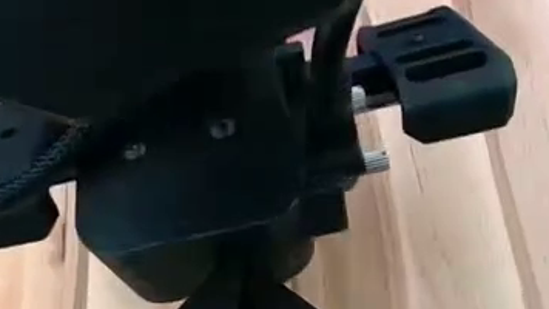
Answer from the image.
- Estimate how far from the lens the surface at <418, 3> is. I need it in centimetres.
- 32.5 centimetres
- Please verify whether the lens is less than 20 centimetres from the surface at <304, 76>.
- yes
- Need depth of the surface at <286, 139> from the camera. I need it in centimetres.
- 10.6 centimetres
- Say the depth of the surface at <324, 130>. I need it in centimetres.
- 11.3 centimetres
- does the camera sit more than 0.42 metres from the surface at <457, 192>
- no
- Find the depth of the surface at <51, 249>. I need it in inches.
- 11.7 inches
